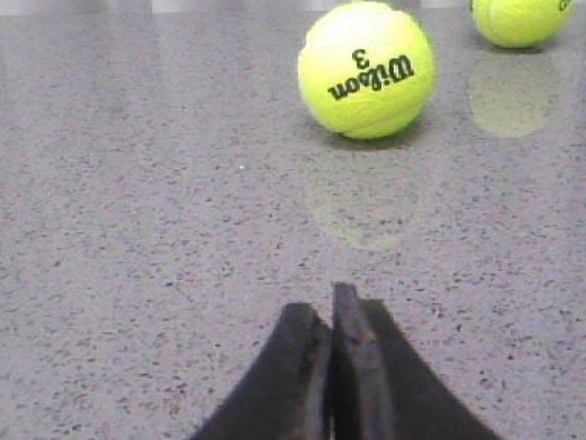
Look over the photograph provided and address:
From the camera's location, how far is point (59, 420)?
0.732 ft

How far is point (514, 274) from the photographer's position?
0.271 m

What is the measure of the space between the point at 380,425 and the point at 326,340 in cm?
3.2

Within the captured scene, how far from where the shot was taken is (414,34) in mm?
360

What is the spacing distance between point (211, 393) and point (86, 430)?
0.117 feet

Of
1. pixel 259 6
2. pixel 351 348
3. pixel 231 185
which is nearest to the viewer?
pixel 351 348

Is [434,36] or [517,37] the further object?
[434,36]

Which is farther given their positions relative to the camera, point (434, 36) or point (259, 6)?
point (259, 6)

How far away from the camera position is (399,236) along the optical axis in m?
0.300

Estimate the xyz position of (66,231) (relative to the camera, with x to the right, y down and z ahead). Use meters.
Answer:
(-0.094, 0.005, 0.322)

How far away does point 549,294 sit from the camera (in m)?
0.259

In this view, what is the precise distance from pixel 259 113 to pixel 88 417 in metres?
0.242

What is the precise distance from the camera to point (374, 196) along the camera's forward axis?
0.332 meters

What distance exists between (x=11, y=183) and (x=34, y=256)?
76mm

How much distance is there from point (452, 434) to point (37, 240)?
267 mm

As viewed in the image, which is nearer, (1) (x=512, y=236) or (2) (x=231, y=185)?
(1) (x=512, y=236)

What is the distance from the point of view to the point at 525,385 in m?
0.221

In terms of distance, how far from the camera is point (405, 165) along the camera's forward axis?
0.358m

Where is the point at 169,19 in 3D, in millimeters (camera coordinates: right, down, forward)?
(-105, -172, 646)

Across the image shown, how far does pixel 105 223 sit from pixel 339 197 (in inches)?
3.96

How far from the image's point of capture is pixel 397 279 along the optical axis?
273mm

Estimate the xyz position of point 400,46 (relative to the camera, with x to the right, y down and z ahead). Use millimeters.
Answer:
(51, -82, 353)

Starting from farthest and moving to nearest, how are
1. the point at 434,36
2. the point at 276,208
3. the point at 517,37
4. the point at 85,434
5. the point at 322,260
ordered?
the point at 434,36
the point at 517,37
the point at 276,208
the point at 322,260
the point at 85,434
